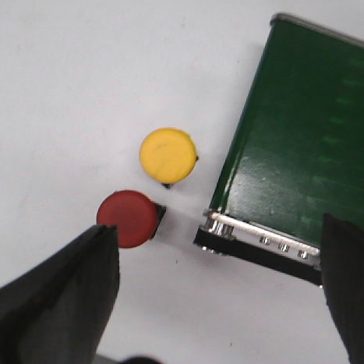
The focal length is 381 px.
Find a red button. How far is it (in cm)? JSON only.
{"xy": [126, 217], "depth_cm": 25.1}
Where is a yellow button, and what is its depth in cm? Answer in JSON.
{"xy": [168, 155], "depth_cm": 25.7}
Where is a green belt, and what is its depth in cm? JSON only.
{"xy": [344, 154], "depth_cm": 27.1}
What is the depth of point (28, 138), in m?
0.325
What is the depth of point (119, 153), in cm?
33.0
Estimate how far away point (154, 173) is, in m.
0.256
